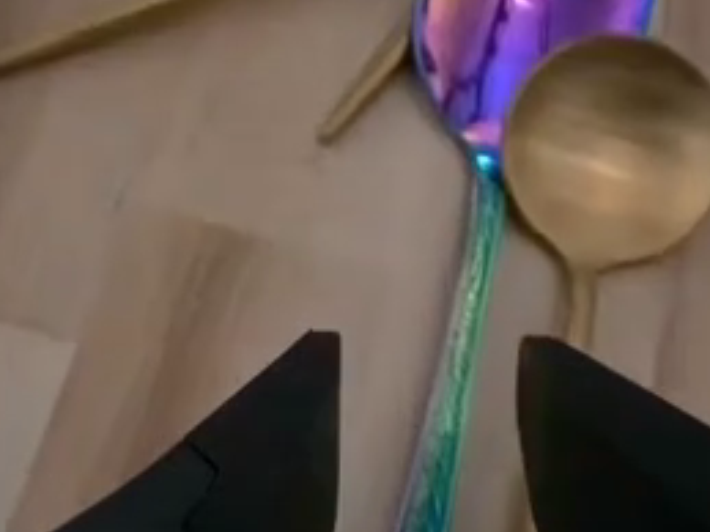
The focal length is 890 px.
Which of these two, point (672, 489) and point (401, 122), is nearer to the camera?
point (672, 489)

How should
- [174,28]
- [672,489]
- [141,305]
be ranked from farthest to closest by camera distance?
[174,28] → [141,305] → [672,489]

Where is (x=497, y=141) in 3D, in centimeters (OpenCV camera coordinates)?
(2.6, -2.3, 15.9)

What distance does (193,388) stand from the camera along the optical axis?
14.1cm

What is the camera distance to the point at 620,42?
0.512 ft

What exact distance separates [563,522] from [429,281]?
0.220 feet

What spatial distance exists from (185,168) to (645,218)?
8.2cm

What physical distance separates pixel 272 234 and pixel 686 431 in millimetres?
89

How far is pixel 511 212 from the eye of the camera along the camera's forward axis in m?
0.161

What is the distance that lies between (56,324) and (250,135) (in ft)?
0.155

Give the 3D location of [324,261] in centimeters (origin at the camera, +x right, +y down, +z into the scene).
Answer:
(-0.5, -0.1, 15.2)

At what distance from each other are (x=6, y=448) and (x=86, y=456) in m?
0.012

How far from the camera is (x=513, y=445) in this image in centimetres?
14.4

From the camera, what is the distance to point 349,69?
16.8cm

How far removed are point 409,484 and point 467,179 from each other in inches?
2.20

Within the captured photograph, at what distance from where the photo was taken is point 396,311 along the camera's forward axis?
0.493ft

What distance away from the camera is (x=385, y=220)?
6.16 inches

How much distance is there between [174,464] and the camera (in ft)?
0.234

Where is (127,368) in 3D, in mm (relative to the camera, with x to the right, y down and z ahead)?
(-36, 16, 141)

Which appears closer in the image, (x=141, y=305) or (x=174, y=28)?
(x=141, y=305)

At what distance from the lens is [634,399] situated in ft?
0.281

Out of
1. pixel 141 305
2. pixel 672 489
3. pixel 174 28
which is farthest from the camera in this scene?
pixel 174 28

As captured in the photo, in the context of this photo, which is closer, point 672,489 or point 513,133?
point 672,489
